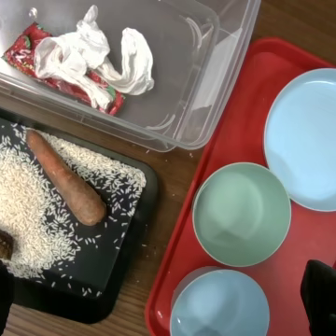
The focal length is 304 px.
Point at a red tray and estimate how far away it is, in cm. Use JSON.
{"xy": [250, 93], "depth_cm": 38.8}
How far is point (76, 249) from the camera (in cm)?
35.5
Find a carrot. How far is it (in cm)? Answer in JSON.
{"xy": [65, 177], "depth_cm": 32.8}
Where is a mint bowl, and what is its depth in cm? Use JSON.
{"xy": [241, 213], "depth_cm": 38.8}
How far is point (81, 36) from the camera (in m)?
0.316
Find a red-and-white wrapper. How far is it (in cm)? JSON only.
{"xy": [31, 46], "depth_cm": 32.5}
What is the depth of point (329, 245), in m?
0.413
